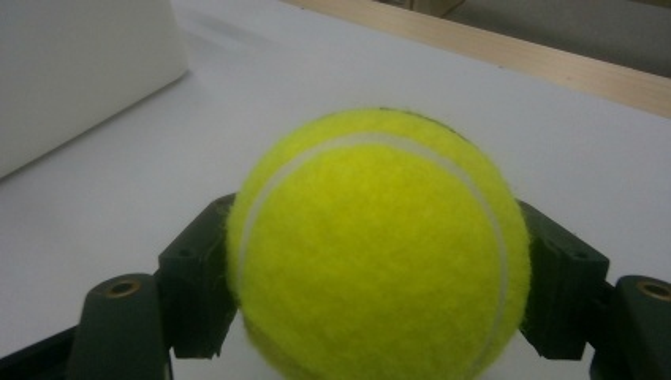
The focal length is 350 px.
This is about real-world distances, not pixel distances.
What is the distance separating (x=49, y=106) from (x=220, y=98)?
3.87 inches

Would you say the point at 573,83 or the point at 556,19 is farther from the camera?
the point at 556,19

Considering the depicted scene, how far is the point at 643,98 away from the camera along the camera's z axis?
263 mm

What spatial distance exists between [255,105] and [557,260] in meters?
0.213

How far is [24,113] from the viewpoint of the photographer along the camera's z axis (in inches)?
7.52

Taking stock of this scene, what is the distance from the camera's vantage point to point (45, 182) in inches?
7.85

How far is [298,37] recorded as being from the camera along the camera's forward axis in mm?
303

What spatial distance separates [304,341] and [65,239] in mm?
172

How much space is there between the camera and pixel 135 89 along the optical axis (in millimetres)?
235

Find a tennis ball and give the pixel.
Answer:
(379,244)

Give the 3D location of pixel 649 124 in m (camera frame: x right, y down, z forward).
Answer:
(0.199, -0.041, 0.216)

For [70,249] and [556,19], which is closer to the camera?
[70,249]

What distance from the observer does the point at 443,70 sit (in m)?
0.262

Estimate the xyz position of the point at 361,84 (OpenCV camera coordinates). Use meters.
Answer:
(0.020, -0.077, 0.253)

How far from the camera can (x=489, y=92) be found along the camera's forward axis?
0.793ft

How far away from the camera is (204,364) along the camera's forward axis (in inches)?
5.26

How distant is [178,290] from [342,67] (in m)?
0.237
